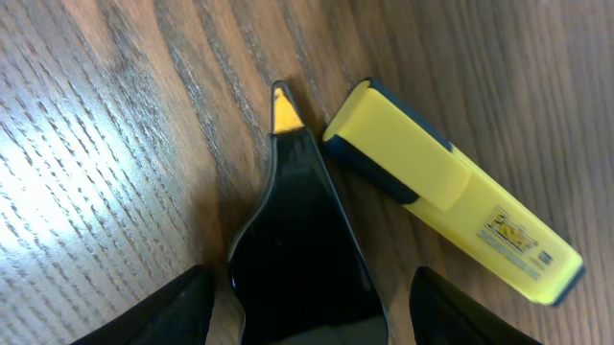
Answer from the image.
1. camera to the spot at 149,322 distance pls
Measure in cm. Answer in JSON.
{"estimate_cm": 6.2}
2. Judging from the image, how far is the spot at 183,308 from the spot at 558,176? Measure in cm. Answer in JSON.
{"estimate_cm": 14.1}
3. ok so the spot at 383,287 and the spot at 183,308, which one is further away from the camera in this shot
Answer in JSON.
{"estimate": "spot at 383,287"}
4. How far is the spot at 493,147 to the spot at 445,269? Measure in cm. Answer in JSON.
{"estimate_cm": 4.9}
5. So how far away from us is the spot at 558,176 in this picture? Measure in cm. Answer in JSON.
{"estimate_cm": 12.2}
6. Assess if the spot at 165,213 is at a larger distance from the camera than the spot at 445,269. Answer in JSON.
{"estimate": false}
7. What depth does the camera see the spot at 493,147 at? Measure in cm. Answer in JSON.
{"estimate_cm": 11.2}
